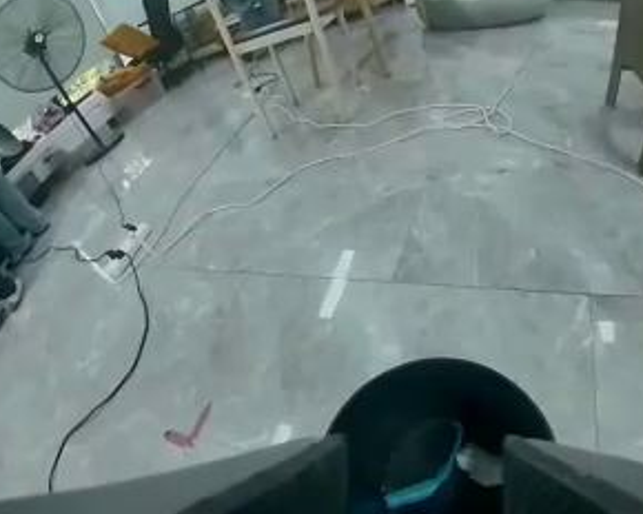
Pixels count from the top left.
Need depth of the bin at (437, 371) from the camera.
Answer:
~12.1 inches
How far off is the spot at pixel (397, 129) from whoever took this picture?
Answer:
~43.7 inches
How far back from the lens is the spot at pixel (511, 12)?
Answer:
~60.3 inches
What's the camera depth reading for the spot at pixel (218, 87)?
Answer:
~100.0 inches
